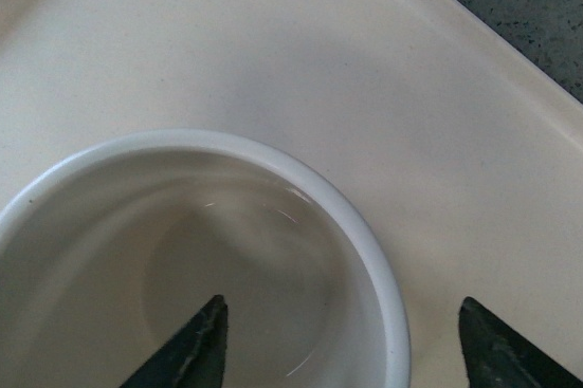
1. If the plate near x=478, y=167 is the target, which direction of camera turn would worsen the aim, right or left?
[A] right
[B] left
B
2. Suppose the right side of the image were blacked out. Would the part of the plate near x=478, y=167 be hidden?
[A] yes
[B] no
A
